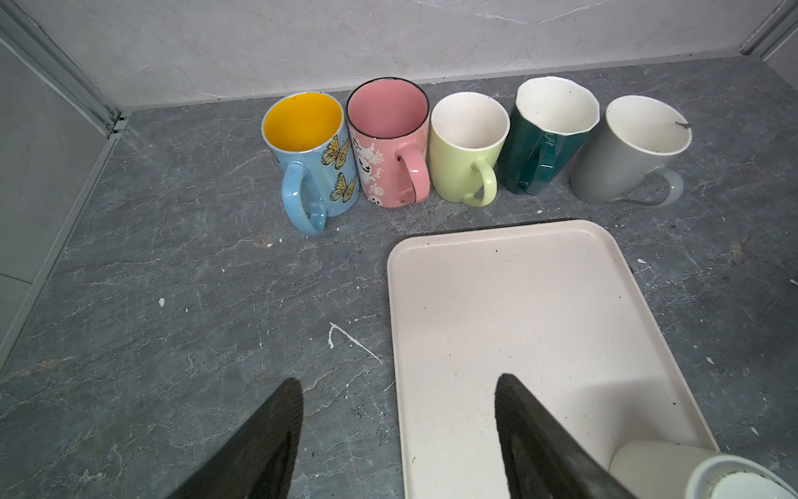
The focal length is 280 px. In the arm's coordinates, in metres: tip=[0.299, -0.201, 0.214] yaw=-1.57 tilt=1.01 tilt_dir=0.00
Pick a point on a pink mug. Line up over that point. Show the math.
Pink mug: pixel (386, 104)
Where the gripper would land: (398, 409)
Error right in the picture ≈ -0.014 m
Error up in the picture ≈ 0.281 m
Picture right, in the arm's axes = (cos(yaw), sin(yaw)) = (cos(-1.57), sin(-1.57)) = (0.001, -1.000)
Picture up, in the arm's axes = (-sin(yaw), cos(yaw)) = (1.000, 0.001)
Move = error right * picture right + error up * picture up = -0.014 * (0.001, -1.000) + 0.281 * (1.000, 0.001) = (0.281, 0.014) m
Goal = tip + move = (0.299, -0.201) + (0.281, 0.014) = (0.580, -0.187) m
Length of the move = sqrt(0.281^2 + 0.014^2) = 0.281 m
Lined up to begin with (within 0.02 m)? 0.281 >= 0.02, so no
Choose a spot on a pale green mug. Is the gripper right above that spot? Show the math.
Pale green mug: pixel (469, 118)
Where the gripper would land: (398, 409)
Error right in the picture ≈ 0.083 m
Error up in the picture ≈ 0.277 m
Picture right, in the arm's axes = (cos(yaw), sin(yaw)) = (cos(-1.57), sin(-1.57)) = (0.001, -1.000)
Picture up, in the arm's axes = (-sin(yaw), cos(yaw)) = (1.000, 0.001)
Move = error right * picture right + error up * picture up = 0.083 * (0.001, -1.000) + 0.277 * (1.000, 0.001) = (0.277, -0.083) m
Goal = tip + move = (0.299, -0.201) + (0.277, -0.083) = (0.576, -0.284) m
Length of the move = sqrt(0.277^2 + (-0.083)^2) = 0.289 m
Lined up (within 0.02 m)? 0.289 >= 0.02, so no
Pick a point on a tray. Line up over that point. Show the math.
Tray: pixel (525, 300)
Where the gripper would land: (398, 409)
Error right in the picture ≈ 0.140 m
Error up in the picture ≈ 0.098 m
Picture right, in the arm's axes = (cos(yaw), sin(yaw)) = (cos(-1.57), sin(-1.57)) = (0.001, -1.000)
Picture up, in the arm's axes = (-sin(yaw), cos(yaw)) = (1.000, 0.001)
Move = error right * picture right + error up * picture up = 0.140 * (0.001, -1.000) + 0.098 * (1.000, 0.001) = (0.098, -0.140) m
Goal = tip + move = (0.299, -0.201) + (0.098, -0.140) = (0.397, -0.341) m
Length of the move = sqrt(0.098^2 + (-0.140)^2) = 0.171 m
Lined up to begin with (within 0.02 m)? 0.171 >= 0.02, so no
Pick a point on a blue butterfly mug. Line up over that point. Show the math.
Blue butterfly mug: pixel (303, 127)
Where the gripper would land: (398, 409)
Error right in the picture ≈ -0.110 m
Error up in the picture ≈ 0.263 m
Picture right, in the arm's axes = (cos(yaw), sin(yaw)) = (cos(-1.57), sin(-1.57)) = (0.001, -1.000)
Picture up, in the arm's axes = (-sin(yaw), cos(yaw)) = (1.000, 0.001)
Move = error right * picture right + error up * picture up = -0.110 * (0.001, -1.000) + 0.263 * (1.000, 0.001) = (0.263, 0.110) m
Goal = tip + move = (0.299, -0.201) + (0.263, 0.110) = (0.562, -0.091) m
Length of the move = sqrt(0.263^2 + 0.110^2) = 0.285 m
Lined up to begin with (within 0.02 m)? 0.285 >= 0.02, so no
